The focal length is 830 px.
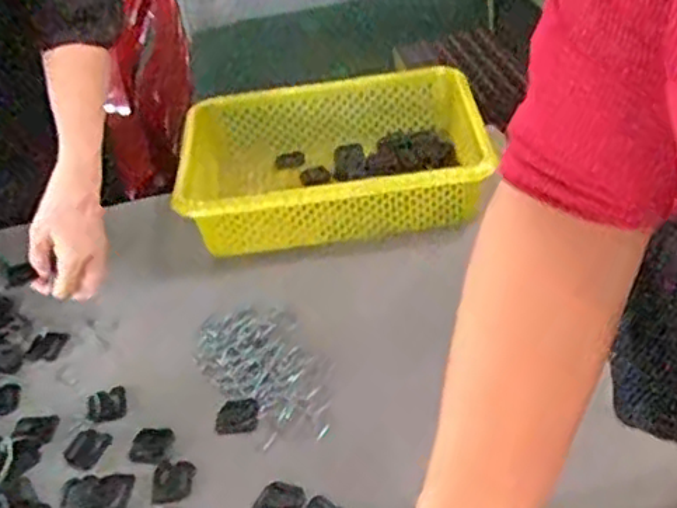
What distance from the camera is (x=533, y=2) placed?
2.396 m

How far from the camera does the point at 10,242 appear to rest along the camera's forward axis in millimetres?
1034

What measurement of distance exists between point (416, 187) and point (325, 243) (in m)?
0.128

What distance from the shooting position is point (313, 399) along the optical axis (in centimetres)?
78.2

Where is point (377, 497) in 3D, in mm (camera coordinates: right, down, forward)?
(43, 266, 903)

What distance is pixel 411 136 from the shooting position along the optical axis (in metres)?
1.138

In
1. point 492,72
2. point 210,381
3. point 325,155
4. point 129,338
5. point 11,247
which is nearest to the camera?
point 210,381

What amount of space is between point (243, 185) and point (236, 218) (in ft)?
0.737

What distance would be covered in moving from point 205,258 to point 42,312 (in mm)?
192

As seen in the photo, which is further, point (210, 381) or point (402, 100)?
point (402, 100)

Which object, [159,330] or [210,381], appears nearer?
[210,381]

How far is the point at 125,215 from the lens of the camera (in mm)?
1029

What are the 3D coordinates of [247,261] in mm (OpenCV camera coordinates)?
(-108, 9, 984)

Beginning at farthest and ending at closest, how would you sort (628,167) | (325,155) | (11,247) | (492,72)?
1. (492,72)
2. (325,155)
3. (11,247)
4. (628,167)

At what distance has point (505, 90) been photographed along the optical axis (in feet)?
7.541

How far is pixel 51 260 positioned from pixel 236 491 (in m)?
0.320

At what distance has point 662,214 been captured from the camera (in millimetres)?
410

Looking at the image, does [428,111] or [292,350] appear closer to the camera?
[292,350]

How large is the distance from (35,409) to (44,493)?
0.115m

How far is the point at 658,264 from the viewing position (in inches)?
16.19

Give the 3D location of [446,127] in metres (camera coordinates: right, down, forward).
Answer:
(0.148, -0.174, 1.131)

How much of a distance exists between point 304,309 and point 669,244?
55.0 cm

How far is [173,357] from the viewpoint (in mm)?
864
